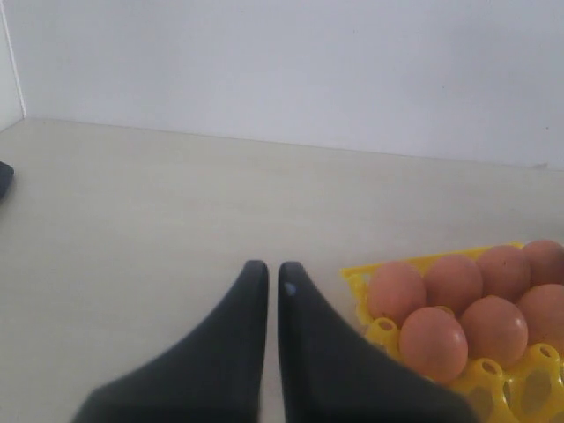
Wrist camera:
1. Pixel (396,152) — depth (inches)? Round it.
27 in
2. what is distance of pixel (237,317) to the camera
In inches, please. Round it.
3 in
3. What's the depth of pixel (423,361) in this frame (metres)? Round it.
0.27 m
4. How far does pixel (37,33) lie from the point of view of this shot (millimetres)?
643 mm
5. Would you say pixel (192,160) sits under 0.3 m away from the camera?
no
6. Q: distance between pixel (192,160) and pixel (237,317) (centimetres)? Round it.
55 cm
